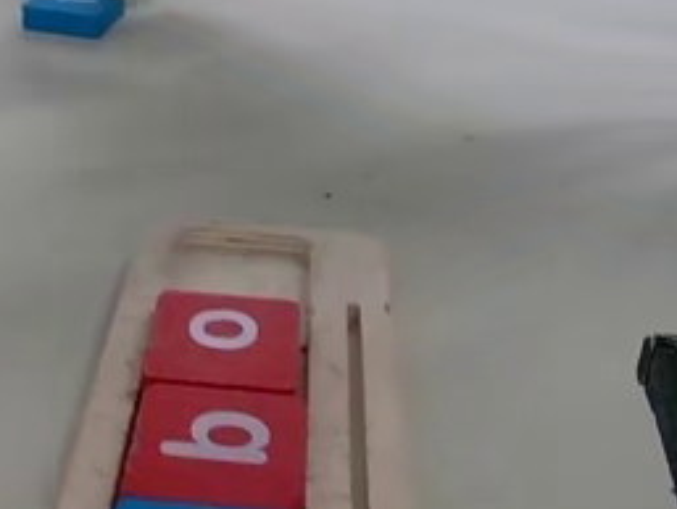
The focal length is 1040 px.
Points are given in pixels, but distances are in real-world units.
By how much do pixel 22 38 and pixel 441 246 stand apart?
0.194 m

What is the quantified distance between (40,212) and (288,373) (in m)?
0.097

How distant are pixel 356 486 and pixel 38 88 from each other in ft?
0.677

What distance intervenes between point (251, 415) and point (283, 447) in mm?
11

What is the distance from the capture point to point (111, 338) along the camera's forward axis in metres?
0.223

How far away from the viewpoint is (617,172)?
0.334 meters

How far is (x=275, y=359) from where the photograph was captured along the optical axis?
0.221 meters

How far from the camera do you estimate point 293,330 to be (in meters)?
0.232

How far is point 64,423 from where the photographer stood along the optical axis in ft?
0.673

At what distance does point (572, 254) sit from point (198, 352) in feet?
0.374

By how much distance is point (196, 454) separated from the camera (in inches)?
7.56

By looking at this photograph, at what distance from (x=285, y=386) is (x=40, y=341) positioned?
57 mm

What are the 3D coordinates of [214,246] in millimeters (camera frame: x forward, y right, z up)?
(262, -31, 2)

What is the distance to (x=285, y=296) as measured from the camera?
0.247 metres

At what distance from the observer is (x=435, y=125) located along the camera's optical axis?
0.348 metres

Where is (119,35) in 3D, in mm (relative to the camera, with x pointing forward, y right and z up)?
(389, -82, 82)

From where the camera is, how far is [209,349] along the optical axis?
0.222 metres

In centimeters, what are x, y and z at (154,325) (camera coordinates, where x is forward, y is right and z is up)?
(22.5, -4.0, -1.6)
